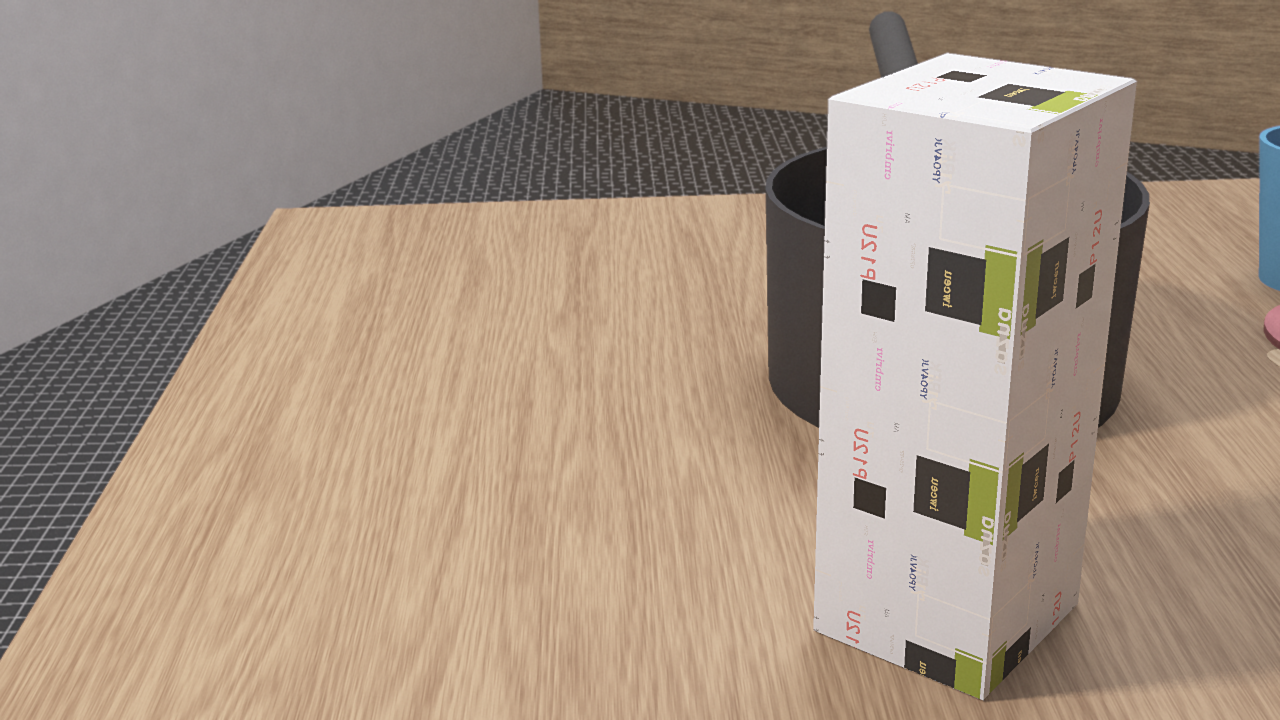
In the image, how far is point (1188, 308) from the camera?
0.792m

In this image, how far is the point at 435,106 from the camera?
420.7 cm

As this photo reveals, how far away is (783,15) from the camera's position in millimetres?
4345

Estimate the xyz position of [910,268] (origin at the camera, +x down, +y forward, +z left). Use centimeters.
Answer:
(-2.7, 45.3, -8.1)

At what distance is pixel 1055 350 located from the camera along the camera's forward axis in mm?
465

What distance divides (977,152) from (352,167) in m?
3.587

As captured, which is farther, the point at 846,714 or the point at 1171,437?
the point at 1171,437

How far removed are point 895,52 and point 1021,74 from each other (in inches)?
15.19

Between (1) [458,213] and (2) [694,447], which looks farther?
(1) [458,213]

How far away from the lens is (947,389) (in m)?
0.459

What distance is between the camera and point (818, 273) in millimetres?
644

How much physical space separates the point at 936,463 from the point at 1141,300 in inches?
15.04

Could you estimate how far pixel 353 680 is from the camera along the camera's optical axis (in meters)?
0.509

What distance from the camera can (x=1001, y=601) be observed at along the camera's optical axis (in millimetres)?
481

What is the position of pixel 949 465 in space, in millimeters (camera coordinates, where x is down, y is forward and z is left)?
(33, 468, -96)

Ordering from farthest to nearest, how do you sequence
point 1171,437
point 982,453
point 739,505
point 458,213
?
point 458,213
point 1171,437
point 739,505
point 982,453

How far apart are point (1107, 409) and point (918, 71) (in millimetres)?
253

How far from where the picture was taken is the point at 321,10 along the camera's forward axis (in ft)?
12.038

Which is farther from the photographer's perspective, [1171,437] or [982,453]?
[1171,437]

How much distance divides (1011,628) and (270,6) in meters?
3.281

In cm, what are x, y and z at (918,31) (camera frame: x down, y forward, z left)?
(-91.6, 420.0, -77.6)

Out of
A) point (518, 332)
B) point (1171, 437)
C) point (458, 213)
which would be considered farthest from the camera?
point (458, 213)
